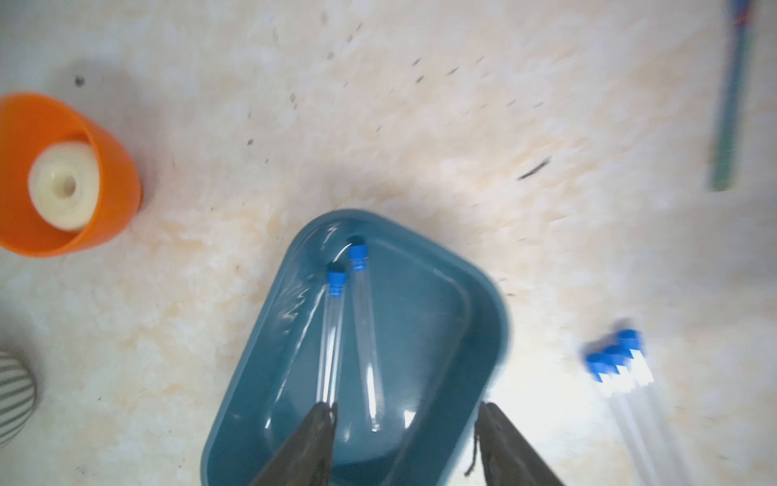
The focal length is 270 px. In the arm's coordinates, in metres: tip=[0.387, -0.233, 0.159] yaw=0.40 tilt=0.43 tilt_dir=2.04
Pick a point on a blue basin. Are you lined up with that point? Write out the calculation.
Blue basin: at (440, 336)
Spot straight below the gripper: (402, 312)
Error right in the image: about 0.033 m
Error up in the image: about -0.019 m
Image right, in the arm's axes = (cos(yaw), sin(yaw)) = (cos(0.40), sin(0.40)) = (0.921, 0.389)
Image up, in the arm's axes = (-sin(yaw), cos(yaw)) = (-0.389, 0.921)
Move = error right * image right + error up * image up = 0.033 * (0.921, 0.389) + (-0.019) * (-0.389, 0.921) = (0.038, -0.005) m
Target = tip + move = (0.387, -0.233) + (0.038, -0.005) = (0.425, -0.238) m
Distance to move = sqrt(0.038^2 + (-0.005)^2) = 0.038 m
Lined up (within 0.02 m)? 0.038 >= 0.02, so no
